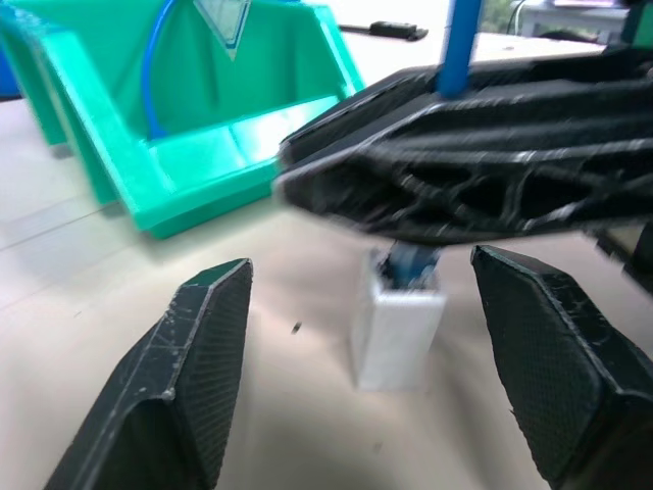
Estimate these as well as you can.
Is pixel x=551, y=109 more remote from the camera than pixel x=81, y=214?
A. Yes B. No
B. No
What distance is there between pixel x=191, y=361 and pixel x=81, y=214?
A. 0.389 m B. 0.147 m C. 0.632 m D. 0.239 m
B. 0.147 m
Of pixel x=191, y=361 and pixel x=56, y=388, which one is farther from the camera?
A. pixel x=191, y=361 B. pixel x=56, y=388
B. pixel x=56, y=388
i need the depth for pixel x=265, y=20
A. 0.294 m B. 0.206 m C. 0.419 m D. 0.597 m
B. 0.206 m
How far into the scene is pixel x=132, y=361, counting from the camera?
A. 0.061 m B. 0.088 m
A. 0.061 m
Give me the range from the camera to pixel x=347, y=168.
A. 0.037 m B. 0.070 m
B. 0.070 m
